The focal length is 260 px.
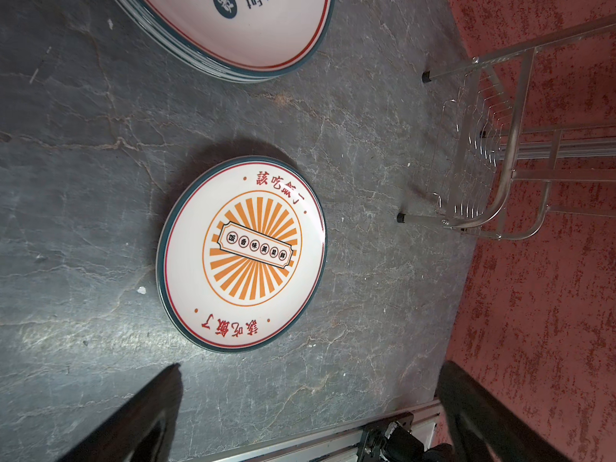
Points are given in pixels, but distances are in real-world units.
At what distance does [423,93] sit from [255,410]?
522mm

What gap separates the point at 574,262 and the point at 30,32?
992 millimetres

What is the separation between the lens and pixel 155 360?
0.232 metres

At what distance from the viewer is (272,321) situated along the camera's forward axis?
0.947 ft

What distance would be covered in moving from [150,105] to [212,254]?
12.2 centimetres

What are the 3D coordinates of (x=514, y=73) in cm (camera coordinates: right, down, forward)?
(46.3, -33.0, 57.3)

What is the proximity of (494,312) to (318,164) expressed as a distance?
2.378ft

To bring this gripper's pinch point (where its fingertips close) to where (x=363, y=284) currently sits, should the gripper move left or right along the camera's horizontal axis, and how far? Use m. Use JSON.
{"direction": "right", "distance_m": 0.089}

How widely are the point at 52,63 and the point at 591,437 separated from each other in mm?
1012

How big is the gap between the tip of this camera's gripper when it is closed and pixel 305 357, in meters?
0.283

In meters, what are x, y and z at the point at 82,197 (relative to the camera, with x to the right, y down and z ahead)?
(-0.159, -0.022, 0.184)

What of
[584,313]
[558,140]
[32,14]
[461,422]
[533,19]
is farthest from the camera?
[584,313]

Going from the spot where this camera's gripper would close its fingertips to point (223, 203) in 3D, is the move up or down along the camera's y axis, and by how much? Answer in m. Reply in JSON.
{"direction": "up", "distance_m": 0.073}

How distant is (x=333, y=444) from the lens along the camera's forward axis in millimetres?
428

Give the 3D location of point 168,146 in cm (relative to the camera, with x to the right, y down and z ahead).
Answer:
(-11.4, -6.5, 21.4)

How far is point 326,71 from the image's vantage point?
307 millimetres

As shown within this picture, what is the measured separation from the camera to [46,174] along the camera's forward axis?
17.1cm

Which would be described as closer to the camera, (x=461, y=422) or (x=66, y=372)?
(x=461, y=422)

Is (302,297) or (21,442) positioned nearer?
(21,442)

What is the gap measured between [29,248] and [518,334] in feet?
3.064

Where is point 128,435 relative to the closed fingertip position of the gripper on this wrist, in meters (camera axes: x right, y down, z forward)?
(-0.048, 0.001, -0.027)

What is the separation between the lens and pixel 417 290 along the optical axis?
21.59 inches

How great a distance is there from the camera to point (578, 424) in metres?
0.573

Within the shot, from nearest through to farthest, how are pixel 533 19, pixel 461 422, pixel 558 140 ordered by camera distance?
pixel 461 422 → pixel 533 19 → pixel 558 140

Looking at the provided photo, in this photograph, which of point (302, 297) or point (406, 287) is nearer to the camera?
point (302, 297)

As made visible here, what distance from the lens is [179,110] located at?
21.4 cm

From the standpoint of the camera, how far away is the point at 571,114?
0.623m
